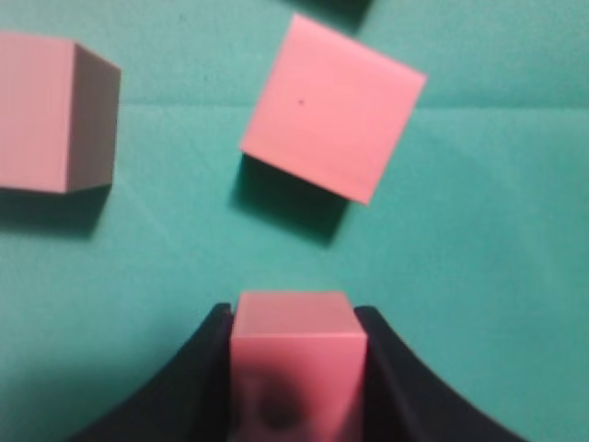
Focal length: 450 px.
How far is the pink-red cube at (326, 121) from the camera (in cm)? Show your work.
Physical size ~ 3.0 cm
Edge pixels: (301, 178), (361, 45)
Apparent size = sqrt((361 - 301)**2 + (178 - 45)**2) = 146 px
Distance from the camera = focal length * physical size / apparent size = 450 * 3.0 / 146 = 9.2 cm
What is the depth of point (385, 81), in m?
0.09
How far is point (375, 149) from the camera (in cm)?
9.5
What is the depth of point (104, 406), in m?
0.13
